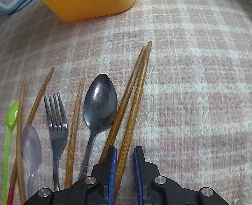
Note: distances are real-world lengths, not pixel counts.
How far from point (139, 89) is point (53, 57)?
0.126m

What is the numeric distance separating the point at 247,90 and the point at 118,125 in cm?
13.4

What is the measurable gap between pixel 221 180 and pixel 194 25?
166mm

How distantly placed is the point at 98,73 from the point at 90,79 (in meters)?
0.010

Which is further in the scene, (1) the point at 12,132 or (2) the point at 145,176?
(1) the point at 12,132

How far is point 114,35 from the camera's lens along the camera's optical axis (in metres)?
0.168

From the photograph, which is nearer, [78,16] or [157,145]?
[157,145]

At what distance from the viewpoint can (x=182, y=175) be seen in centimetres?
11.1

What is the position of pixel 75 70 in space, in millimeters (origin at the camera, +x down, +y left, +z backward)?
(-37, 57, -165)

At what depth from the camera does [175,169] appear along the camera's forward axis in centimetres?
11.4

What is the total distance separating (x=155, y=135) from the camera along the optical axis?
12.7cm

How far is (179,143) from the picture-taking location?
0.393ft

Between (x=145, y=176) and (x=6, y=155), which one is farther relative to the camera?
(x=6, y=155)

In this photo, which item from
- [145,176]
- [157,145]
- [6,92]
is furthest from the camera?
[6,92]

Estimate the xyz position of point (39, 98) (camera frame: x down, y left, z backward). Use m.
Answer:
(-0.006, 0.104, -0.165)

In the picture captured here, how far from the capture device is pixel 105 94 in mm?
134

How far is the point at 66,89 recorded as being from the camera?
0.161 metres

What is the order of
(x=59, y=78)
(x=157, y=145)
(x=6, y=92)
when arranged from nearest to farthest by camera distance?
(x=157, y=145) → (x=59, y=78) → (x=6, y=92)

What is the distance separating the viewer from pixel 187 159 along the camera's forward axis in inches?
4.51

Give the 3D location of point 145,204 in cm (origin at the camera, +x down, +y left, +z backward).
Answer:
(5.0, -1.0, -6.3)

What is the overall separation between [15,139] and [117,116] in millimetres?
144

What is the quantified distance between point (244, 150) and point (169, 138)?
74 millimetres

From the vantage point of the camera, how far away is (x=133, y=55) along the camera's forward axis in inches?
6.09
